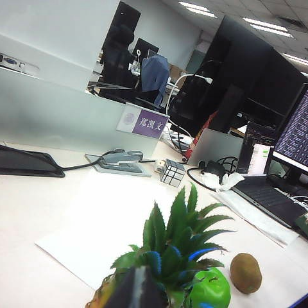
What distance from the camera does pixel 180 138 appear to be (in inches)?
53.36

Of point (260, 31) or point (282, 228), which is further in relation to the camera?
point (260, 31)

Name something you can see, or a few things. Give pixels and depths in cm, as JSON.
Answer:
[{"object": "apple", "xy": [210, 289], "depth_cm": 40.0}]

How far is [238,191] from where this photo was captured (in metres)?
1.027

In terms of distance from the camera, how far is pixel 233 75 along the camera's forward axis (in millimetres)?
1180

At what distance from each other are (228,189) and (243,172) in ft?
0.323

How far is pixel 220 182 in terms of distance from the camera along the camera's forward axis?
1.053 m

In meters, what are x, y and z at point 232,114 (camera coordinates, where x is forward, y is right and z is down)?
(1.207, 0.330, -0.166)

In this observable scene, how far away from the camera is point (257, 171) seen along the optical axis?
114.2 centimetres

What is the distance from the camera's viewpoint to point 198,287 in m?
0.400

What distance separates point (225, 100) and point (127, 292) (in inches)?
45.40

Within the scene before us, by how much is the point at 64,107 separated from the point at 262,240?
0.624 metres

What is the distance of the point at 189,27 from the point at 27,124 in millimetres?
5647

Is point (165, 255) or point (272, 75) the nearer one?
point (165, 255)

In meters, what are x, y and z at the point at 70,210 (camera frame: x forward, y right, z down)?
(0.548, -0.155, 0.105)

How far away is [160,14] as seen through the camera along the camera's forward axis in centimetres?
549.1

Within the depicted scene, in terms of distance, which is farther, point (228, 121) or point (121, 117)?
point (228, 121)

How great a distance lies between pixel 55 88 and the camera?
70.4cm
